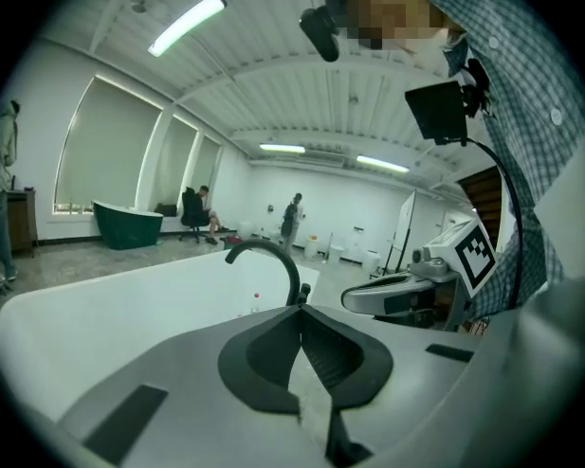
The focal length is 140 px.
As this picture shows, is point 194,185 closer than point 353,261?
Yes

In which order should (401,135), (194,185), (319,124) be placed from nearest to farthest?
1. (401,135)
2. (319,124)
3. (194,185)

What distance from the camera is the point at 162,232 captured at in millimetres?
2516

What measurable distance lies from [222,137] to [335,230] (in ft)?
13.707

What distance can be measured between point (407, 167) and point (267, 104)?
3.088 m

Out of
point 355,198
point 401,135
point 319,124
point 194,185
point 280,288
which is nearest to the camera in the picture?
point 280,288

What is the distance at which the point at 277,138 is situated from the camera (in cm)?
296.3

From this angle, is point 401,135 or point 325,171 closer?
point 401,135

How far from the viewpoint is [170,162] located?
7.641 feet

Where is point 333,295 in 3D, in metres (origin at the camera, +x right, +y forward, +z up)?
(0.598, 1.980, -0.905)

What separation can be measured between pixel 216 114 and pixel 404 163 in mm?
4406

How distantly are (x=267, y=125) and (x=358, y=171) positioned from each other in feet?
8.901

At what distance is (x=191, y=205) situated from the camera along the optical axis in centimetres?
275.1

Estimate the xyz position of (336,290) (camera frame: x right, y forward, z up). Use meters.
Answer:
(0.687, 2.134, -0.897)

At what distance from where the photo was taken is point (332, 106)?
1.873 m

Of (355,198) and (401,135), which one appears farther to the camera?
(355,198)

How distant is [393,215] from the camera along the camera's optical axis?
3.662m

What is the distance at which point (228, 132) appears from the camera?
3.122 m

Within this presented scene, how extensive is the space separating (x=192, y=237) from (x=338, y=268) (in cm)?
359.7

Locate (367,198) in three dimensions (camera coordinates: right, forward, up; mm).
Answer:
(2178, 3830, 1038)

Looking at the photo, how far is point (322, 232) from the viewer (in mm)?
4255

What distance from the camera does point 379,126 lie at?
77.42 inches

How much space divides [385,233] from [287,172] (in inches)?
139.55
